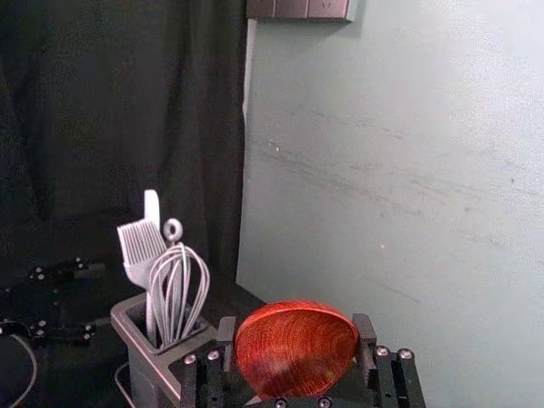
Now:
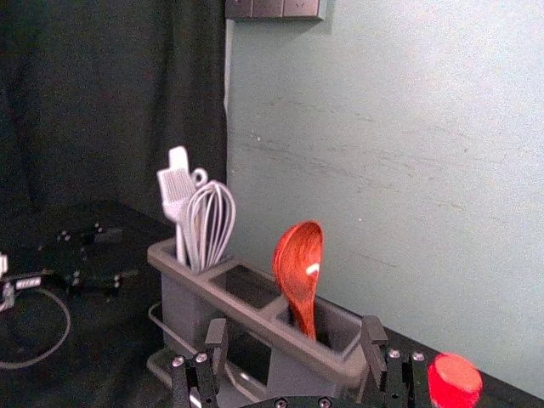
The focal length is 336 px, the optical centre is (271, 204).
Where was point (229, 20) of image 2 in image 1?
[251, 20]
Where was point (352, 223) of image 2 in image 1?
[373, 248]
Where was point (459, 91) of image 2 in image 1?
[509, 111]
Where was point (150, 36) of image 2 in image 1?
[164, 37]
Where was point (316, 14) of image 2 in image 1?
[344, 15]
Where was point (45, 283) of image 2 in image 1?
[9, 331]
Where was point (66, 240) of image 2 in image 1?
[40, 279]
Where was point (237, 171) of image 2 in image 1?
[254, 181]
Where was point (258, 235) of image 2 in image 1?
[273, 249]
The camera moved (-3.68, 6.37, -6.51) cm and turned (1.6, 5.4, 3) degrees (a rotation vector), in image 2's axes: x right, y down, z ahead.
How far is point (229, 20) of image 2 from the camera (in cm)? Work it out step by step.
Match in image 1: (251, 20)
Lens distortion: small
Without the rotation = (251, 20) rotated by (-1.6, -5.4, -3) degrees = (210, 32)
Parallax in x = 210 - 229 = -19 px
Pixels from centre = 210 - 271 = -61 px
Depth = (focal length * move right - pixels from centre * move ahead) / parallax = (336 * (-3.68) - (-61) * (-6.51)) / (-19) = (-1236.48 - 397.11) / (-19) = -1633.59 / (-19) = 86.0 cm
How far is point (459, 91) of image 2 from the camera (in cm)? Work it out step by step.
Match in image 1: (509, 111)
Lens distortion: small
Without the rotation = (509, 111) rotated by (-1.6, -5.4, -3) degrees = (458, 115)
Parallax in y = 115 - 91 = 24 px
Pixels from centre = 115 - 204 = -89 px
Depth = (focal length * move down - pixels from centre * move ahead) / parallax = (336 * 6.37 - (-89) * (-6.51)) / 24 = (2140.32 - 579.39) / 24 = 1560.93 / 24 = 65.0 cm
